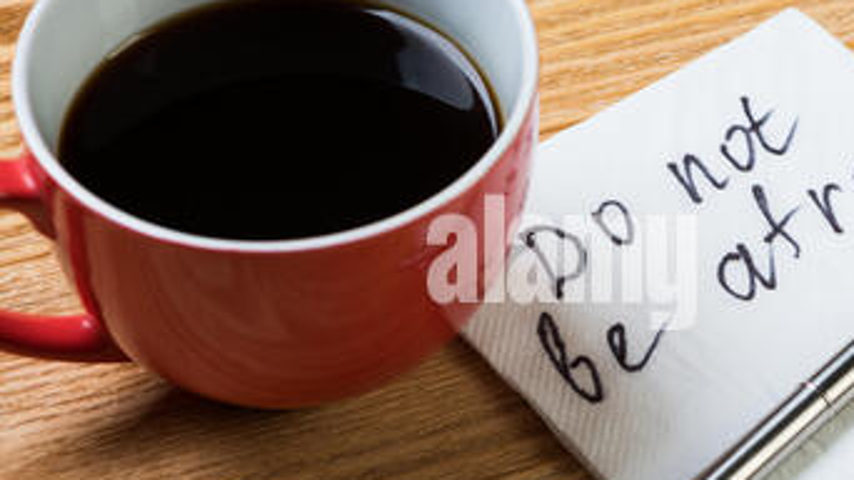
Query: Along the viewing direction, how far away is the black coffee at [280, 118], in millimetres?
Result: 367 millimetres
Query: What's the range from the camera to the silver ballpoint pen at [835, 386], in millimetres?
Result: 376 millimetres
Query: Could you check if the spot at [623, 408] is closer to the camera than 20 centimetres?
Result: no
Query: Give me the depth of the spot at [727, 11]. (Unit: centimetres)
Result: 45.4 centimetres
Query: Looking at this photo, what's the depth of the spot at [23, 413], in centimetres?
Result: 38.2 centimetres
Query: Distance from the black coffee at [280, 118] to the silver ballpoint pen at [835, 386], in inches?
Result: 4.6 inches
